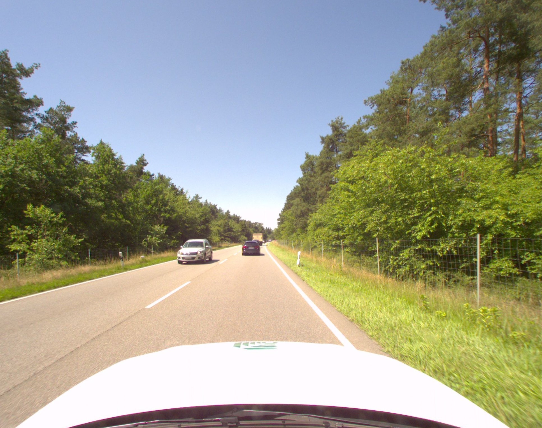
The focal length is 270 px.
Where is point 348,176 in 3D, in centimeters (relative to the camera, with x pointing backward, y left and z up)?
(-1519, -409, 195)

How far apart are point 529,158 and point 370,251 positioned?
9710 mm

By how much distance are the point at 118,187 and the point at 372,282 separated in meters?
28.3

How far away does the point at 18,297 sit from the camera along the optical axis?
7010 millimetres

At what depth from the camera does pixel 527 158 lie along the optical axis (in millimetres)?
15821

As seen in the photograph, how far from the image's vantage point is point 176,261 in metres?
19.3

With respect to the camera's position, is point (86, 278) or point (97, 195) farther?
point (97, 195)

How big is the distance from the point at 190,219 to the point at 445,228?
34.2m

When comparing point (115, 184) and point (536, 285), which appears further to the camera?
point (115, 184)

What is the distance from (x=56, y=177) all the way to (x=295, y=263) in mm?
18050

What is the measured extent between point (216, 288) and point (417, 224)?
9.50m

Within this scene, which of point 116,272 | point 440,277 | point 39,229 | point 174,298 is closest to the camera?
point 174,298

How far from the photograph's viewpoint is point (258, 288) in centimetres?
832

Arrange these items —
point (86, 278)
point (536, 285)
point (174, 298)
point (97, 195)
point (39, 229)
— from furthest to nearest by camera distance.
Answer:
point (97, 195), point (39, 229), point (86, 278), point (536, 285), point (174, 298)

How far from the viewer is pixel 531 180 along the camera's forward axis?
1280cm

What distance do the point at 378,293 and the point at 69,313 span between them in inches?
288

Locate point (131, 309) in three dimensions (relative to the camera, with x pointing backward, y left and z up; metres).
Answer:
(-5.73, 3.14, -2.11)

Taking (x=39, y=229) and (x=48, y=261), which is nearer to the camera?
(x=48, y=261)

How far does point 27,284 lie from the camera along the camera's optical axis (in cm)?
968

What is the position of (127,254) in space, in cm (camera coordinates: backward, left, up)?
(-2540, 1405, -388)

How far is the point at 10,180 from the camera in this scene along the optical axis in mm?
15787

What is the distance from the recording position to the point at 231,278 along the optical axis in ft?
34.1

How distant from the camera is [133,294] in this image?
7.40m
